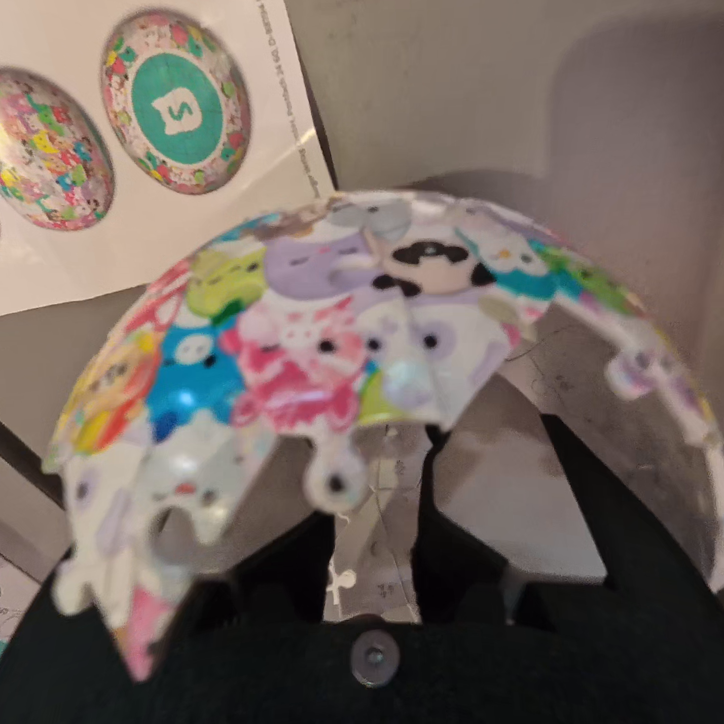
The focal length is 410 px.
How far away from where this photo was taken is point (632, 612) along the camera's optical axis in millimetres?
54

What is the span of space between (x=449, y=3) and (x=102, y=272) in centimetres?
14.4

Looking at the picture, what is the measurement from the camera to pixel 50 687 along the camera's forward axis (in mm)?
51

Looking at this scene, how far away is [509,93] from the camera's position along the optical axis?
11.2cm

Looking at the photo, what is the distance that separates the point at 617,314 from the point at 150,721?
0.240ft

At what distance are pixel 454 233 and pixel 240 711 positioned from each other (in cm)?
6.2

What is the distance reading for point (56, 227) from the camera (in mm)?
154

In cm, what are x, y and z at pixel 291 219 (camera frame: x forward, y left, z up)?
(6.2, 1.0, 2.1)

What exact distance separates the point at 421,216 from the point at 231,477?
0.042 meters

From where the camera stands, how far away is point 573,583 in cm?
5.8

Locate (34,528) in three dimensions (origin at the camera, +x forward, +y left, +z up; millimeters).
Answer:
(266, 205, -105)

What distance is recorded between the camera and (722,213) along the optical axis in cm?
11.8

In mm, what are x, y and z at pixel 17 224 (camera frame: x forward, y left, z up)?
(155, 123, 49)

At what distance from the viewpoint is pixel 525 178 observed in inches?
4.80

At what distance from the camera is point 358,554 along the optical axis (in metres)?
0.145

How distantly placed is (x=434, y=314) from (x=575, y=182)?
104mm

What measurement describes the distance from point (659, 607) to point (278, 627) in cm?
5.3

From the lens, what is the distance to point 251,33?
4.54 inches
